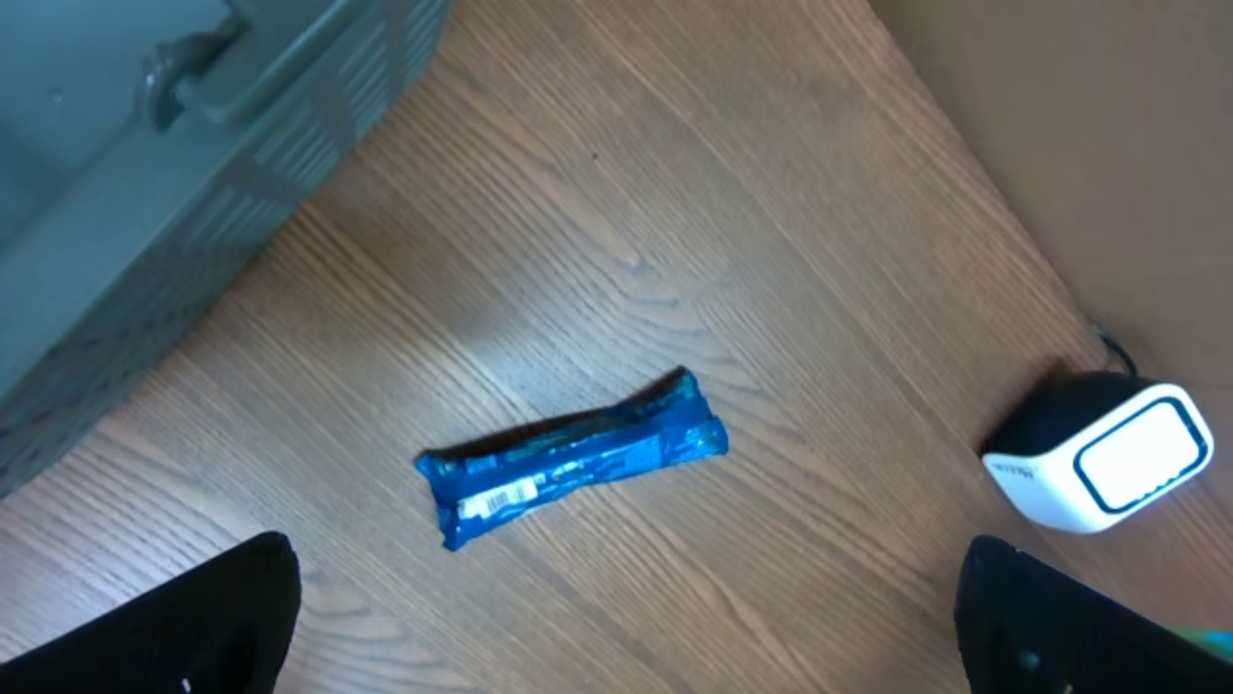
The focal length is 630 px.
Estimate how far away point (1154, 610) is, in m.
0.598
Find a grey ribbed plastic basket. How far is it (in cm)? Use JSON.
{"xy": [139, 240], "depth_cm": 16.2}
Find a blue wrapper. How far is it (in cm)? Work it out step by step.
Pixel: (507, 473)
Edges: (435, 503), (705, 405)
Size in pixels = sqrt((705 - 435)^2 + (503 - 405)^2) = 287 px
Physical size: about 18.1 cm
Distance from the camera = focal length * physical size / size in pixels = 630 * 18.1 / 287 = 39.7 cm
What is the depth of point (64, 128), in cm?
32.8
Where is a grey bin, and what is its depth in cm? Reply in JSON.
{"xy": [118, 203], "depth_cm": 15.8}
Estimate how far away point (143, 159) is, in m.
0.158
